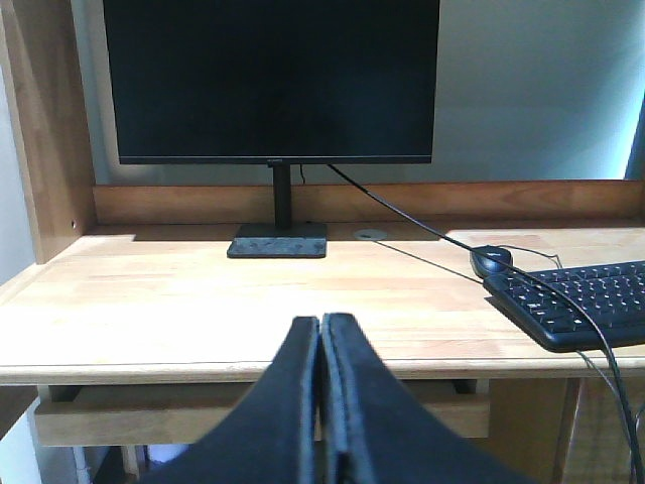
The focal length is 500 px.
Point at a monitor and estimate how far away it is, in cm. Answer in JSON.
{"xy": [269, 81], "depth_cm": 83.9}
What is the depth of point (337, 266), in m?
0.815
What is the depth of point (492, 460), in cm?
6.2
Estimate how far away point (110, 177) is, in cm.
105.7
